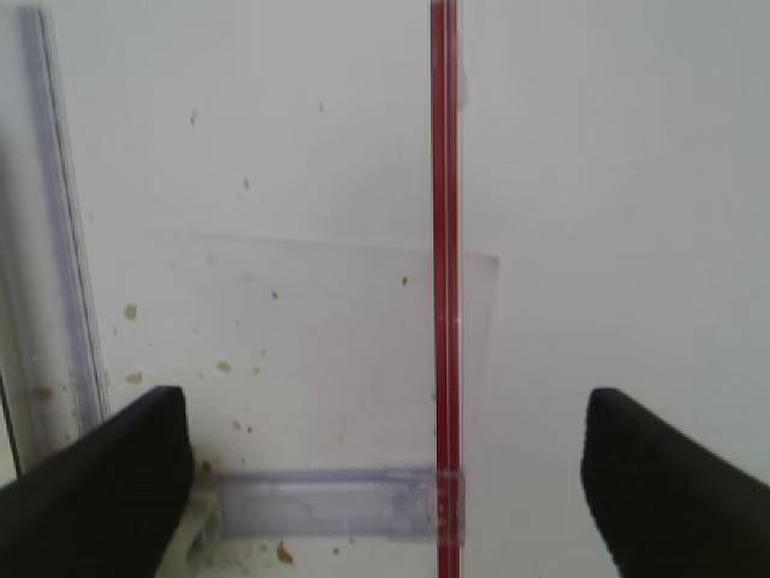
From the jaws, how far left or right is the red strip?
To be in line with the red strip, the fingertips should slide 26 millimeters to the right.
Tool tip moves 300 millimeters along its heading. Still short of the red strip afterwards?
No.
